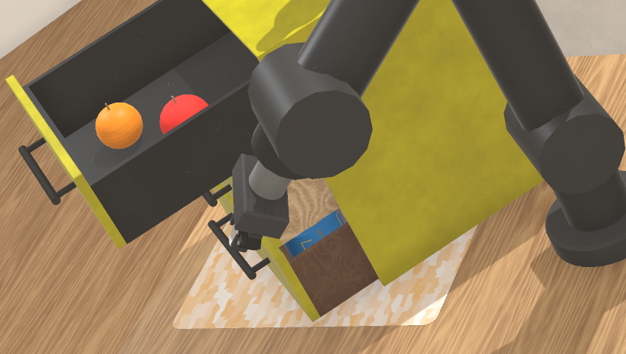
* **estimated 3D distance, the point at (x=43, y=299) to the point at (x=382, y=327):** 2.09 meters
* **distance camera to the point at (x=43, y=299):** 4.57 meters
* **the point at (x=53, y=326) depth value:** 4.47 meters
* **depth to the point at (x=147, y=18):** 2.70 meters
